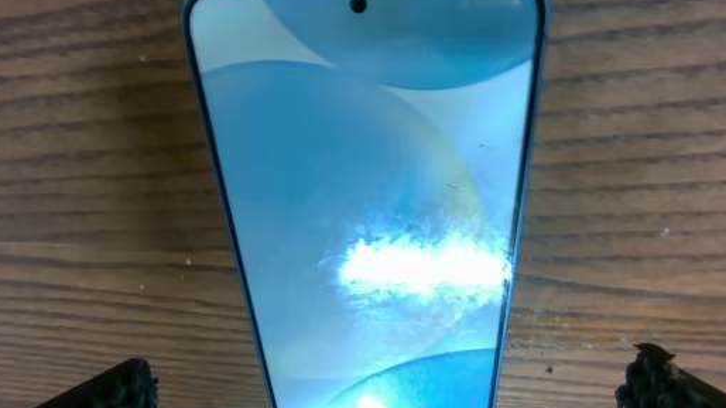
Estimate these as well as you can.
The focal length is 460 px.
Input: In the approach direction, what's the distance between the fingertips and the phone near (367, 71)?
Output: 1.3 inches
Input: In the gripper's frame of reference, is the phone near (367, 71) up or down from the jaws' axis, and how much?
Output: 2.3 inches up
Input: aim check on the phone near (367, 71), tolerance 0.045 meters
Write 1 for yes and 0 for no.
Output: 0
